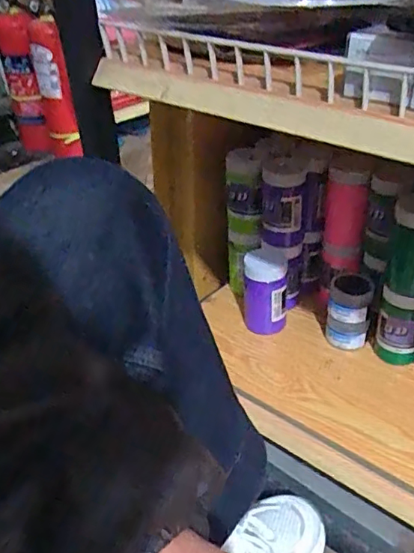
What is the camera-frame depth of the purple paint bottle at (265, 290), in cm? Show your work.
Opposite edges: (266, 245), (264, 335)
Physical span across the line of sight ≈ 13.3 cm
Span in the image = √((266 − 264)² + (335 − 245)²) = 90 px
Focal length ≈ 540 px
Distance from the camera = focal length × physical span ÷ span in the image = 540 × 13.3 ÷ 90 = 79.8 cm
